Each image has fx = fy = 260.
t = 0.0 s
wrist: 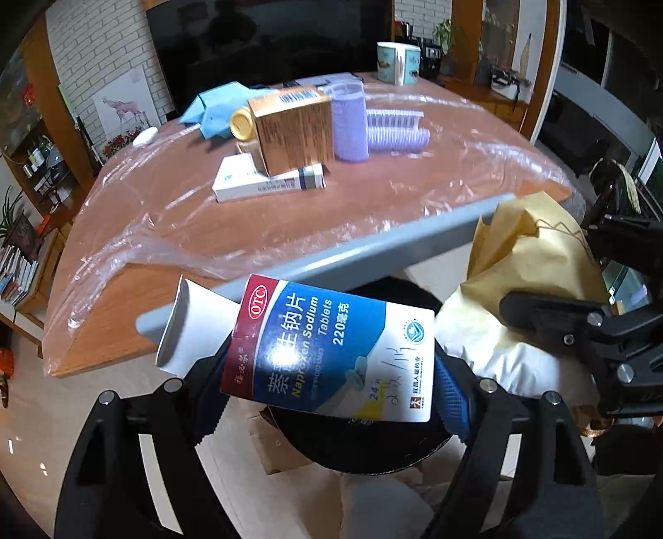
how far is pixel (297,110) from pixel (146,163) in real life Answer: Straight line: 28 cm.
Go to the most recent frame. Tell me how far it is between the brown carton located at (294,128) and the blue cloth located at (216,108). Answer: Somewhere around 14 cm.
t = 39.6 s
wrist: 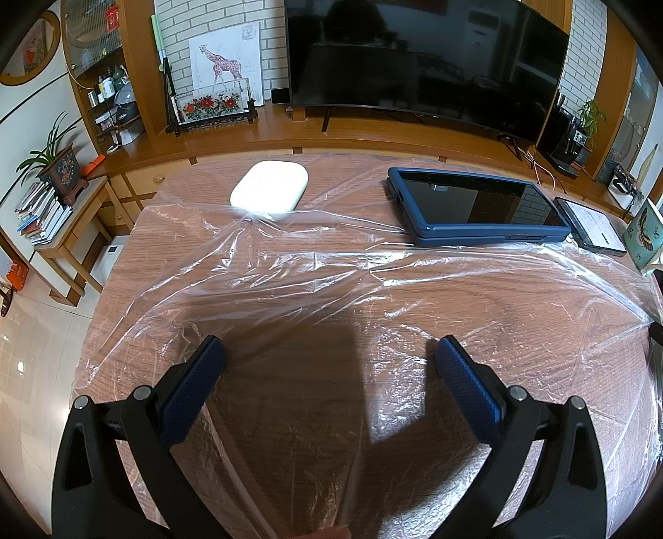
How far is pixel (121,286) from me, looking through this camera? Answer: It's roughly 13 cm from the lens.
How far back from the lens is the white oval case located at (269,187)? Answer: 15 cm or so.
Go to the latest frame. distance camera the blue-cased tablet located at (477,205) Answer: Approximately 15 cm.
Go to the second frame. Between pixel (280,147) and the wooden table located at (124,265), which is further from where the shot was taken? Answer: Pixel (280,147) is further away.
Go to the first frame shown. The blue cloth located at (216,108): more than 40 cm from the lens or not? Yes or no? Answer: No.
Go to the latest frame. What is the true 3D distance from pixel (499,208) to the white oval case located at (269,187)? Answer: Looks like 16 cm.
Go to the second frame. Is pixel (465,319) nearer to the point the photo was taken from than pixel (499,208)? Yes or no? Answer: Yes.
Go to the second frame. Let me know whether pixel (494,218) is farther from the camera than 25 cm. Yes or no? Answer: No.
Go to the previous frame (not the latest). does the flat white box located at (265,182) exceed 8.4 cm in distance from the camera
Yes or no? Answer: Yes.
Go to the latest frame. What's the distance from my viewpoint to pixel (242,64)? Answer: Roughly 92 cm.
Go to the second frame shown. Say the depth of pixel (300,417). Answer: Approximately 9 cm.
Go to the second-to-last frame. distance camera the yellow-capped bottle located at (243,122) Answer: The yellow-capped bottle located at (243,122) sits about 20 cm away.
